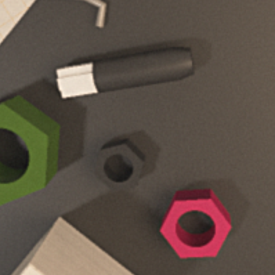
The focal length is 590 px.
Input: Which lies at a shorter distance from the camera: the point at (x=141, y=272) or the plug at (x=126, y=71)? Return JSON.
Output: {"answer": "plug at (x=126, y=71)"}
Input: Is the gap between the camera and the nut at (x=192, y=241) smaller than 60 centimetres? Return JSON.
Output: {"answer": true}
Input: How far into the scene is the point at (x=93, y=129), counting from the camera in centimetres? Return JSON.
Output: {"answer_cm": 25.5}
Input: At what distance from the camera does the point at (x=196, y=61) appear in centimetres? Return JSON.
Output: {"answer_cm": 24.3}
Input: From this vantage point, how far off is the point at (x=82, y=180) in centimetres? Return JSON.
Output: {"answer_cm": 26.2}
